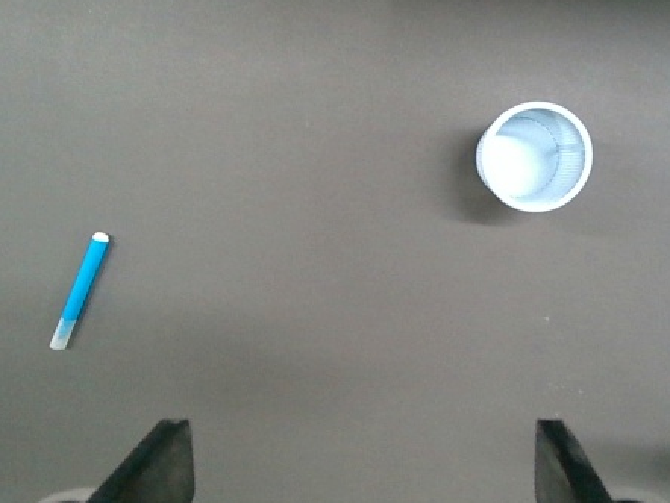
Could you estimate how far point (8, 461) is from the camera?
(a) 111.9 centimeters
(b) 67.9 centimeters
(b)
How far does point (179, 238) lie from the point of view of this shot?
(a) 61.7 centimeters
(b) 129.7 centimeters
(a)
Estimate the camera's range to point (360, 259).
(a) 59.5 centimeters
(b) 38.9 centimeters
(a)
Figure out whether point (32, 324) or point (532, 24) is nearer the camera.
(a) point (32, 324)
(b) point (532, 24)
(b)
